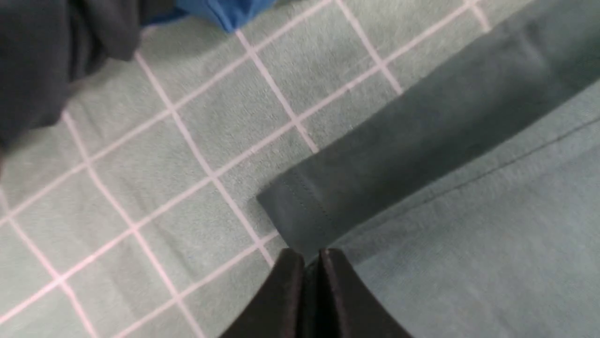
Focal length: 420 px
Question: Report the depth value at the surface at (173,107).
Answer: Estimated at 203 mm.

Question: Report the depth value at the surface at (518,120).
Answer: Estimated at 182 mm.

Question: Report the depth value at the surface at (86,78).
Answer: Estimated at 208 mm.

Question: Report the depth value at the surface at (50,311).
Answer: Estimated at 209 mm.

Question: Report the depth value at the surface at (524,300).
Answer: Estimated at 176 mm.

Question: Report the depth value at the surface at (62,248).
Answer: Estimated at 208 mm.

